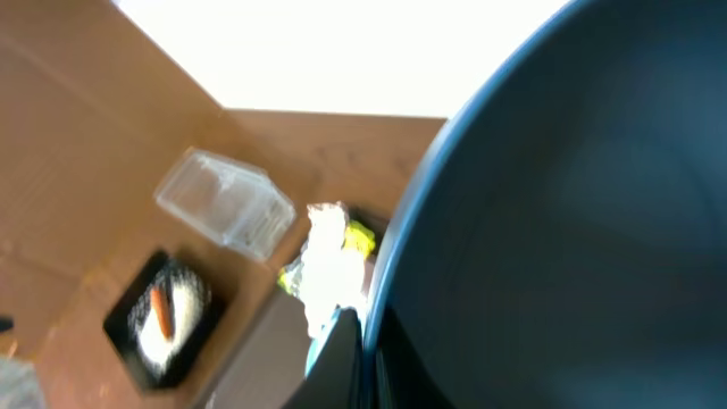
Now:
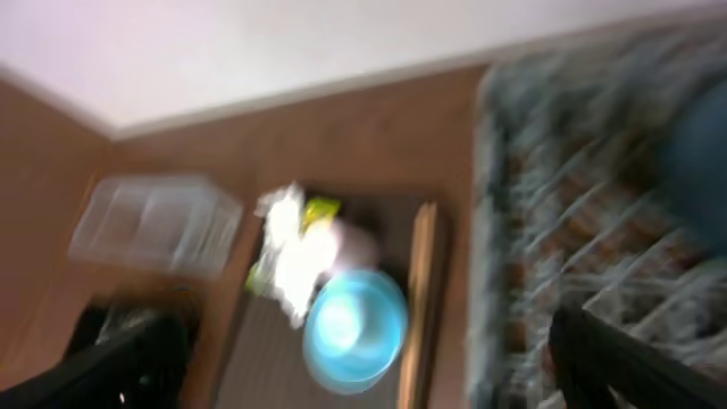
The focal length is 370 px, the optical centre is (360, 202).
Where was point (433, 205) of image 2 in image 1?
hidden
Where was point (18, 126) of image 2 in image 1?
[148, 87]
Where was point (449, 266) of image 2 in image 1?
hidden
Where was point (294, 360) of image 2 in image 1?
[297, 366]
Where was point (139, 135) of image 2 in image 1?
[237, 114]
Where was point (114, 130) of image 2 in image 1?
[220, 103]
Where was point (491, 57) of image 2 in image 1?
hidden
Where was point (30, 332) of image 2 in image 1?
[113, 257]
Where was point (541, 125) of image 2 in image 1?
hidden
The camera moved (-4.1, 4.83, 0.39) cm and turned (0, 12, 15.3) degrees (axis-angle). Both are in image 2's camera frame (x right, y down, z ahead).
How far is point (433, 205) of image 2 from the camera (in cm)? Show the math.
In image 1: hidden, so can't triangulate
Depth by eye: about 46.9 cm
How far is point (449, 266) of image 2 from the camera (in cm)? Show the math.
In image 1: hidden, so can't triangulate
Depth by eye: about 43.4 cm
